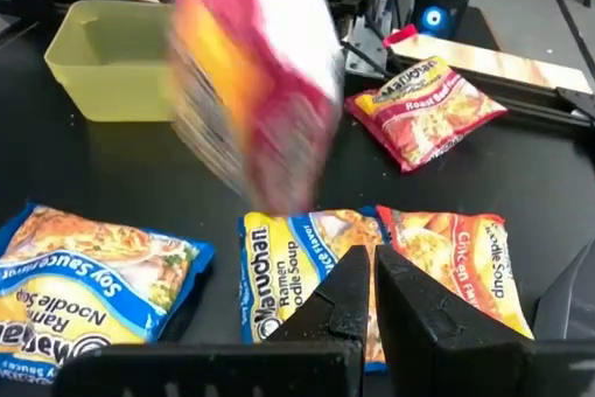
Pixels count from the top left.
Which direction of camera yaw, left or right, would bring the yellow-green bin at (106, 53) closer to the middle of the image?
Left
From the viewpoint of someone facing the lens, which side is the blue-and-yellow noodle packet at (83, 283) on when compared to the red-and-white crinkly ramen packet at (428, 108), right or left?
Right
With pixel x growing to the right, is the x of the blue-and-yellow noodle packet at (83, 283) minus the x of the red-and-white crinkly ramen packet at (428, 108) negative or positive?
Negative
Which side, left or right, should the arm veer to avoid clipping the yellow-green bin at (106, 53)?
Right
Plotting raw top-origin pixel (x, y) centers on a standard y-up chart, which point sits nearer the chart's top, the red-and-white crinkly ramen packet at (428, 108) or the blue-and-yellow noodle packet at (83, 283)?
The blue-and-yellow noodle packet
